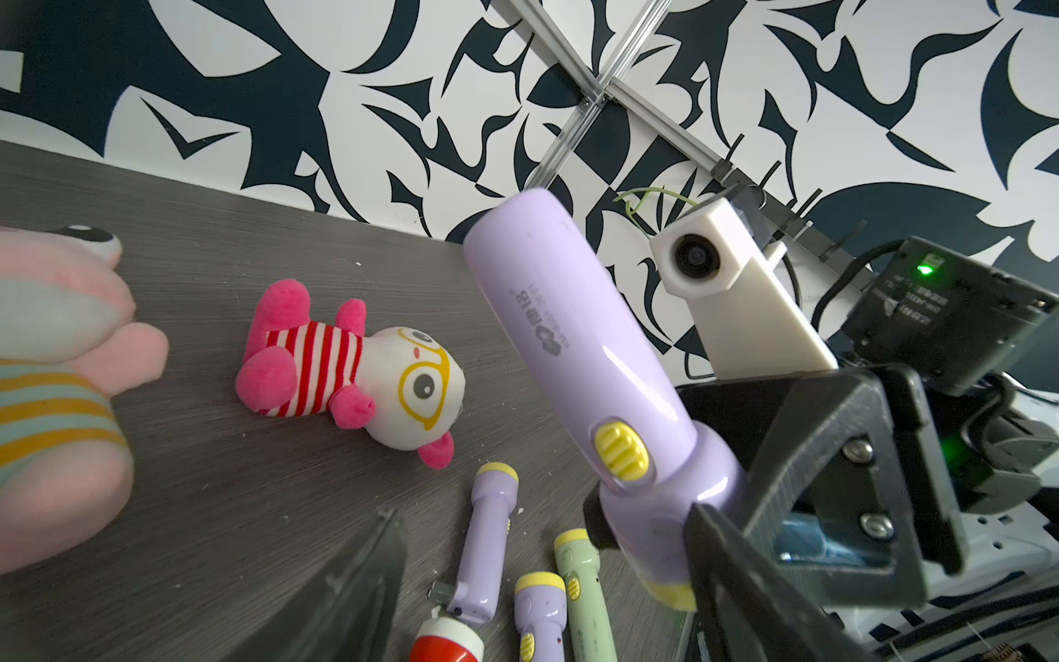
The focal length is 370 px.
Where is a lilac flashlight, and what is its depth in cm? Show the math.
Position in the image: (663, 463)
Endpoints: (508, 199), (686, 517)
Size in the image = sqrt((686 - 508)^2 + (517 - 199)^2) = 364 px
Real size ≈ 9.4 cm
Depth = focal length * real size / size in the image = 370 * 9.4 / 364 = 9.6 cm
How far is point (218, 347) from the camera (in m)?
0.324
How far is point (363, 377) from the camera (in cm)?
32.2
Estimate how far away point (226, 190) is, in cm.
48.9
